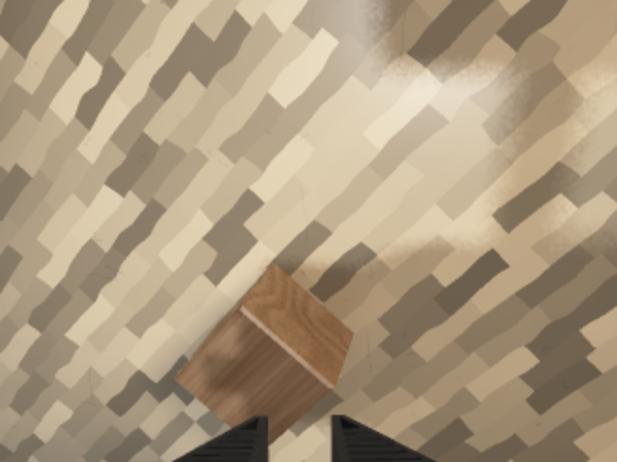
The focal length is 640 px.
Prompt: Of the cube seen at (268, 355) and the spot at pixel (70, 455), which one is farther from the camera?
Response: the spot at pixel (70, 455)

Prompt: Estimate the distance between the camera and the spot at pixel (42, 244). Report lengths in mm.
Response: 275 millimetres

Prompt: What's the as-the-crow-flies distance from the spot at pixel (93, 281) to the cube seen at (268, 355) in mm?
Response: 101 millimetres

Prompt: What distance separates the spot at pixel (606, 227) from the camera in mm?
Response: 221 millimetres

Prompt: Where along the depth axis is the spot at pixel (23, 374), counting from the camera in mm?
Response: 302 millimetres

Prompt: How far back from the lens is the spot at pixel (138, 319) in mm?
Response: 276 millimetres

